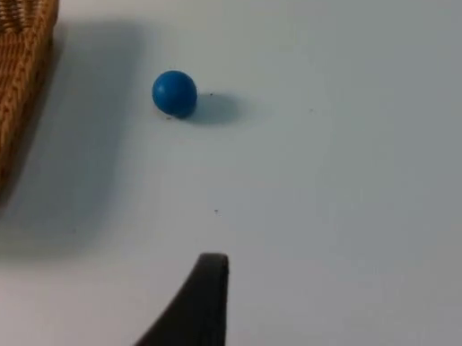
the ball broader than 1 inch
Write 1 for yes and 0 for no.
1
How far away from the viewer does the ball sit in inches? A rough figure will do. Spell it out.
Twenty inches.
